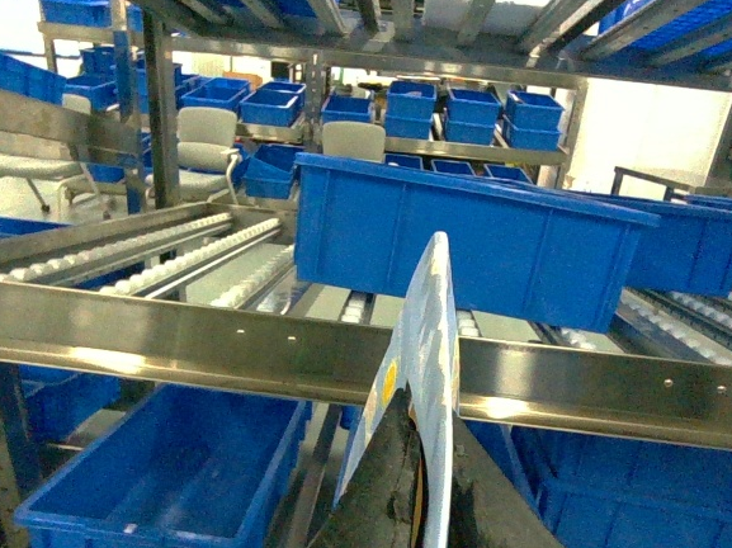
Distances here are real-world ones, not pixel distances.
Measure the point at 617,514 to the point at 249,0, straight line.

124.6 centimeters

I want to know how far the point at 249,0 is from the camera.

108.6 centimeters

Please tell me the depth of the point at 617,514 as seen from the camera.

89.7 centimeters

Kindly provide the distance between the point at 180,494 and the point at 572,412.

90.3 centimeters

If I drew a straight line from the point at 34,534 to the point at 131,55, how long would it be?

102.7 centimeters

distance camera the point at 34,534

76.5 centimeters

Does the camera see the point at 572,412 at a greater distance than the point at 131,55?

no

